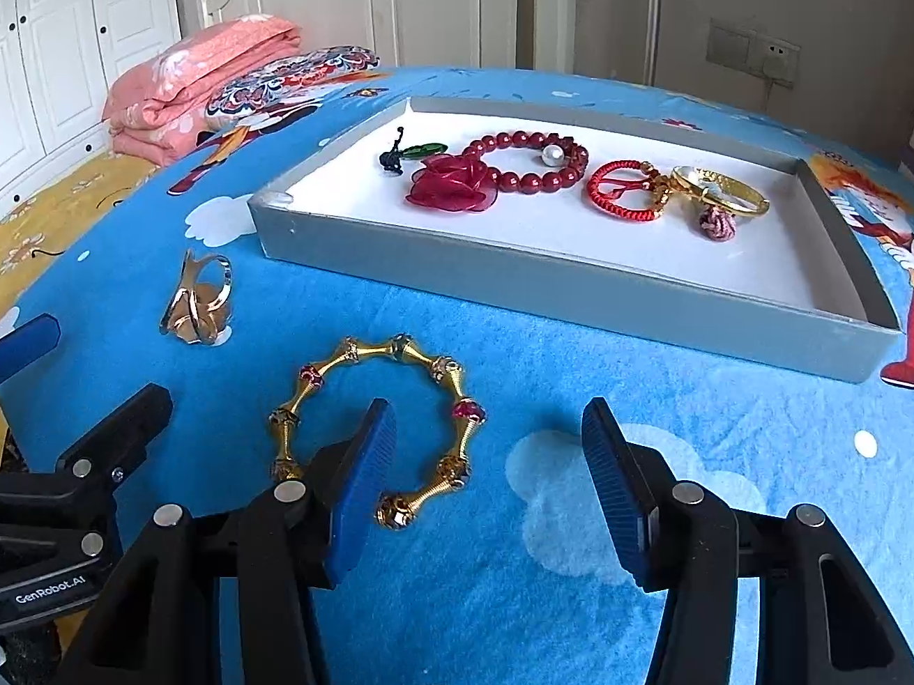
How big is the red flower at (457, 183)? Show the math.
Real span ≈ 4.3 cm
Opposite edges: (413, 183), (495, 183)
Apparent span = 495 − 413 = 82 px
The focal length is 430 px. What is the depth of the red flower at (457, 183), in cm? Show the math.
Distance from the camera = focal length × real span ÷ apparent span = 430 × 4.3 ÷ 82 = 22.5 cm
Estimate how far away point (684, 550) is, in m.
0.06
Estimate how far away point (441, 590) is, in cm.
9.3
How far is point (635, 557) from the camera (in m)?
0.07
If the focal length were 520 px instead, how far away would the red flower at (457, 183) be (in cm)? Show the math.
Distance from the camera = focal length × real span ÷ apparent span = 520 × 4.3 ÷ 82 = 27.3 cm
